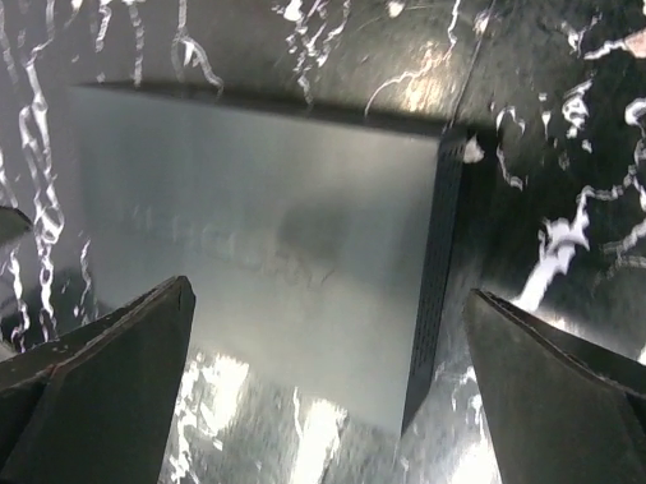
Operator: What depth would a depth sensor at the camera report for the surface at (x=23, y=37)? Answer in mm. Roughly is fine.
Robot: 250 mm
Operator: Which of these two is further from the camera: the surface at (x=359, y=254), the surface at (x=193, y=401)?
Robot: the surface at (x=193, y=401)
Operator: I'm trying to figure out if the surface at (x=512, y=90) or the surface at (x=270, y=268) is closer to the camera. Which?
Robot: the surface at (x=512, y=90)
Operator: How far does the surface at (x=387, y=271) lie from the point of view of this shot? Answer in mm. Roughly is fine.
Robot: 148 mm
Operator: distance from camera to the surface at (x=555, y=197)? Answer in mm. Roughly is fine.
Robot: 140 mm
Operator: What is the true 3D distance from the surface at (x=193, y=401) to the surface at (x=270, y=268)? Answer in mm. Roughly is fine.
Robot: 131 mm
Operator: Tell me the distance between the surface at (x=359, y=254) and the surface at (x=555, y=197). Answer in mm. Roughly is fine.
Robot: 58 mm
